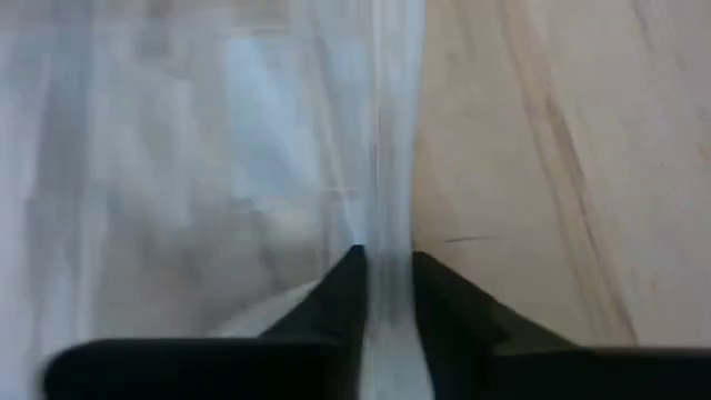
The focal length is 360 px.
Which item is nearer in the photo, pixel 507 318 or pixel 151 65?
pixel 507 318

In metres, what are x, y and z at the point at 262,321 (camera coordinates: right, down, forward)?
(-0.025, 0.031, 0.093)

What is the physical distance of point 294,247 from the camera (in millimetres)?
95

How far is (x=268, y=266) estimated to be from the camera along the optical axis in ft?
0.311

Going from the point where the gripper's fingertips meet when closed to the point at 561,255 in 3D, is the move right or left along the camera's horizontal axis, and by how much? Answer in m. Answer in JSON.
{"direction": "right", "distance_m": 0.044}

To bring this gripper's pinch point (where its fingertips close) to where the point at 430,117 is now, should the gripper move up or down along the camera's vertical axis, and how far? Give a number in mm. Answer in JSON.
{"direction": "up", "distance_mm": 43}

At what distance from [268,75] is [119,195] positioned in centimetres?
5.2

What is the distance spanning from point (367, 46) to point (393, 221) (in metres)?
0.051

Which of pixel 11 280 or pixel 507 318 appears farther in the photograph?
pixel 11 280

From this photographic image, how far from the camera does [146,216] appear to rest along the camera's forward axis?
0.095m

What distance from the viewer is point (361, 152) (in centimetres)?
9.9

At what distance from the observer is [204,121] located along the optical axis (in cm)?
9.8

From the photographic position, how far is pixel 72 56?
10.0 centimetres

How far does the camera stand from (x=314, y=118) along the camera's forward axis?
0.325ft

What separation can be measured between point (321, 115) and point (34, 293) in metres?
0.088

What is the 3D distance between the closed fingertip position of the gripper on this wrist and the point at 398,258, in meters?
0.014

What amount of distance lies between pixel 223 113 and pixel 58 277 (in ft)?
0.199

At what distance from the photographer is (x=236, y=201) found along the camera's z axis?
0.096 metres

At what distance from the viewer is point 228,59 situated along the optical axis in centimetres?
10.0

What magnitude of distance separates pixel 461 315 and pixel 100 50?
11.7 centimetres

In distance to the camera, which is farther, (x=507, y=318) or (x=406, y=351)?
(x=406, y=351)

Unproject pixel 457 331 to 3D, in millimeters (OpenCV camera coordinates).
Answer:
(20, 26, 71)

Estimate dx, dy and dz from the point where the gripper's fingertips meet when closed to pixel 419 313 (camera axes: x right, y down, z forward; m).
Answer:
(0.006, 0.011, -0.015)

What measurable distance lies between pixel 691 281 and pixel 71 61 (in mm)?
178

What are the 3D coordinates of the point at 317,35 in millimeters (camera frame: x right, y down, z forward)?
(-12, -48, 102)
